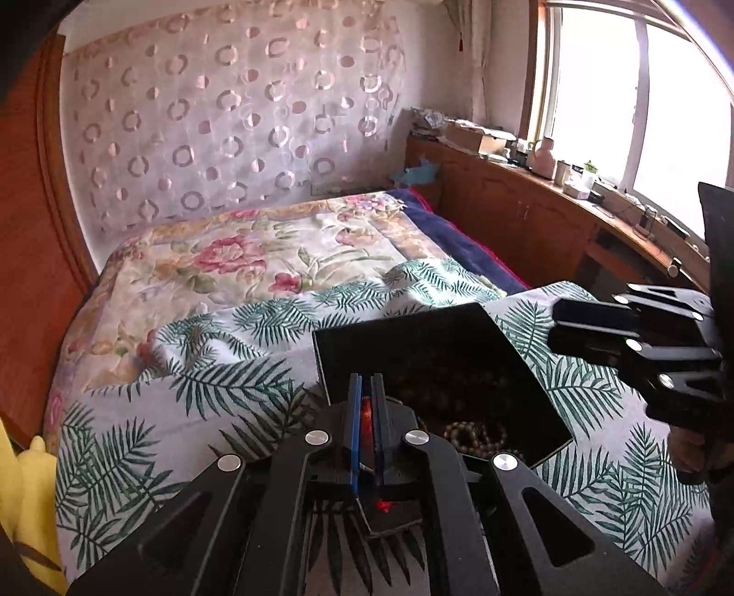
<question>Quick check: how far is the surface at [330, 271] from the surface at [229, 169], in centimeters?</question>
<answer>approximately 130.9 centimetres</answer>
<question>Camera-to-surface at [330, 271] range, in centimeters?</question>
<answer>approximately 80.7 centimetres</answer>
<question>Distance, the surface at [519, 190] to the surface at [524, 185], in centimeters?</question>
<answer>approximately 4.3 centimetres</answer>
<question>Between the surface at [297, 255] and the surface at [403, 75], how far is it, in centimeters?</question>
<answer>approximately 168.5 centimetres</answer>
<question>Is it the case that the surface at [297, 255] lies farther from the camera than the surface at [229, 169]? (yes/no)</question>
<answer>no</answer>
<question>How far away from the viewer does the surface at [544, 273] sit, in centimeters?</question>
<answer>approximately 120.4 centimetres</answer>
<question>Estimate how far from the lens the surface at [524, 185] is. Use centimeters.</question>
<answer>approximately 114.9 centimetres</answer>
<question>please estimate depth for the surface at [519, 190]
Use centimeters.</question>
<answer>approximately 118.9 centimetres</answer>
